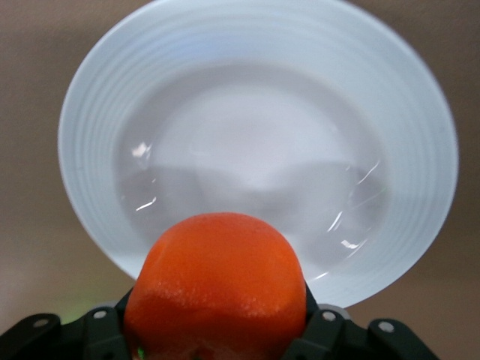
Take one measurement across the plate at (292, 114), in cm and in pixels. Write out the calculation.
Real size: about 19.8 cm
Edge pixels: (60, 115), (456, 169)
Size in pixels = sqrt((456 - 60)^2 + (169 - 115)^2) = 400 px
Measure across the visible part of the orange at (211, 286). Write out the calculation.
Real size: about 6.6 cm
Edge pixels: (134, 286), (304, 286)
Size in pixels = 304 - 134 = 170 px
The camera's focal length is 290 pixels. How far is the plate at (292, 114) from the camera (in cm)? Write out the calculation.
Depth = focal length * real size / size in pixels = 290 * 19.8 / 400 = 14.4 cm
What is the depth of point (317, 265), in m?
0.208
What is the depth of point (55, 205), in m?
0.231
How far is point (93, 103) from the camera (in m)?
0.147
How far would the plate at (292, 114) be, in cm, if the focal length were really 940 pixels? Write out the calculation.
Depth = focal length * real size / size in pixels = 940 * 19.8 / 400 = 46.5 cm
